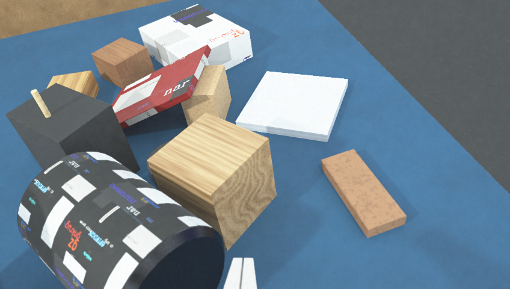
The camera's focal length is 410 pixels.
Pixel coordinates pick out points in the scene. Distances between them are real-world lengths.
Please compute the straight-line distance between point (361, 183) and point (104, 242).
173 mm.
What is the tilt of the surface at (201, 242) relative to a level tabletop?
90 deg.
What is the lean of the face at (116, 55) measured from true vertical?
90 deg.
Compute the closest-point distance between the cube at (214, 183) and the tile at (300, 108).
49 mm.
